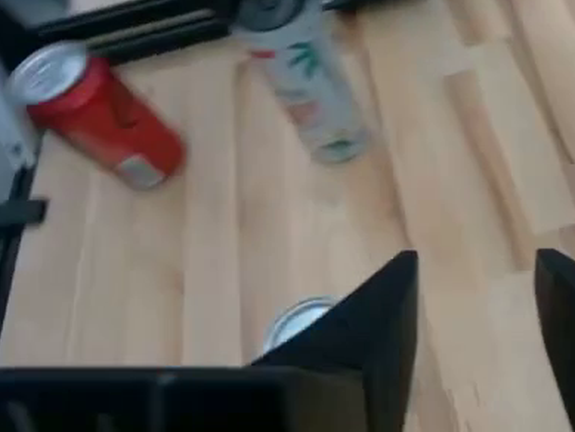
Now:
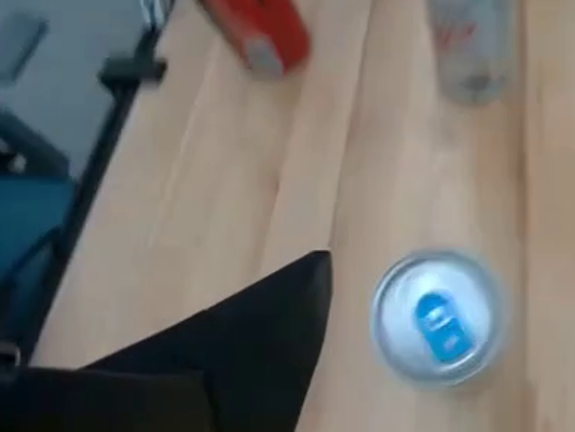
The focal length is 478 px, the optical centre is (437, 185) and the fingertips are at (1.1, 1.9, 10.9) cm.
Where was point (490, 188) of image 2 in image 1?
[374, 231]
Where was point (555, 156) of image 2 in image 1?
[423, 187]
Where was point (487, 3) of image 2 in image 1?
[320, 82]
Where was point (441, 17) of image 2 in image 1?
[287, 101]
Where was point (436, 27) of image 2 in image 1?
[287, 109]
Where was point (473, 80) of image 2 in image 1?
[333, 145]
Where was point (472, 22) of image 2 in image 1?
[313, 100]
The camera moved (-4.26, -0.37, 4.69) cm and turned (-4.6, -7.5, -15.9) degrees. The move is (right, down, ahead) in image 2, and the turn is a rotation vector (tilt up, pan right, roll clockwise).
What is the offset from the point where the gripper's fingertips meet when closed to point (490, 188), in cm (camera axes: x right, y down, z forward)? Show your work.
Same point in image 1: (374, 231)
Lens distortion: small
With the camera's turn undone = (374, 231) rotated by (4.6, 7.5, 15.9) degrees = (432, 182)
Shift in x = 432 - 490 = -58 px
Pixels from centre = 432 - 437 = -5 px
Depth = (focal length * move right - pixels from centre * move ahead) / shift = (478 * (-4.26) - (-5) * 4.69) / (-58) = (-2036.28 - (-23.45)) / (-58) = -2012.83 / (-58) = 34.7 cm
Right of the camera = (x - centre x) * depth / focal length = (490 - 437) * 34.7 / 478 = 3.8 cm
Down from the camera = (y - centre y) * depth / focal length = (188 - 185) * 34.7 / 478 = 0.2 cm
From the fingertips = (right, down, depth) - fingertips = (3.8, 0.2, 34.7) - (1.1, 1.9, 10.9) = (2.7, -1.7, 23.8) cm
Between the fingers? no
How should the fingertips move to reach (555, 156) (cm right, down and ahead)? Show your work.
Same point in image 1: (423, 187)
Lens distortion: small
With the camera's turn undone = (423, 187) rotated by (4.6, 7.5, 15.9) degrees = (490, 154)
Shift in x = 490 - 555 = -65 px
Pixels from centre = 490 - 437 = 53 px
Depth = (focal length * move right - pixels from centre * move ahead) / shift = (478 * (-4.26) - 53 * 4.69) / (-65) = (-2036.28 - 248.57) / (-65) = -2284.85 / (-65) = 35.2 cm
Right of the camera = (x - centre x) * depth / focal length = (555 - 437) * 35.2 / 478 = 8.7 cm
Down from the camera = (y - centre y) * depth / focal length = (156 - 185) * 35.2 / 478 = -2.1 cm
From the fingertips = (right, down, depth) - fingertips = (8.7, -2.1, 35.2) - (1.1, 1.9, 10.9) = (7.6, -4.0, 24.3) cm
Between the fingers? no
